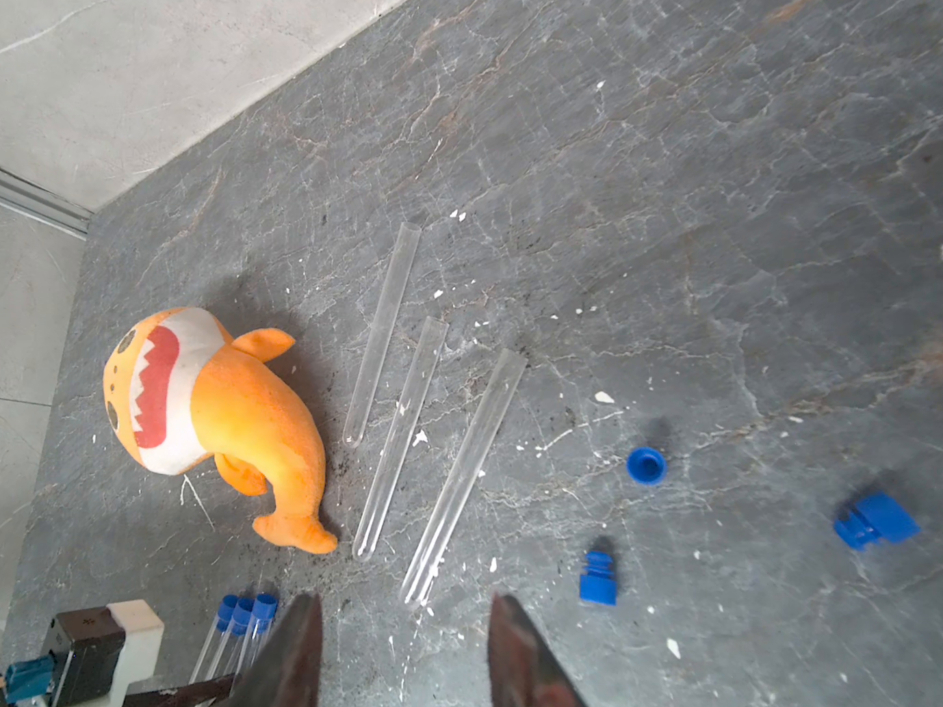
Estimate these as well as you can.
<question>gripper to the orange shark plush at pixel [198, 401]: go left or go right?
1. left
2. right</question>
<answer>1. left</answer>
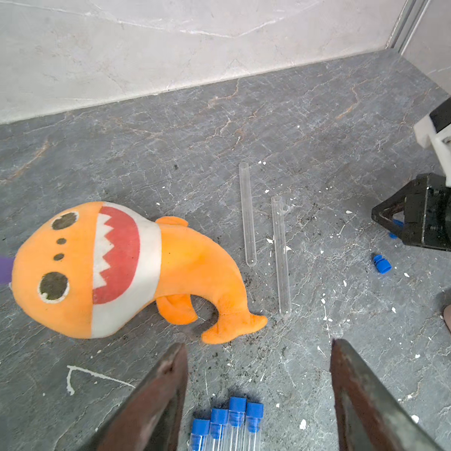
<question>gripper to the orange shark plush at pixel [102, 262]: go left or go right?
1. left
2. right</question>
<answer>1. left</answer>
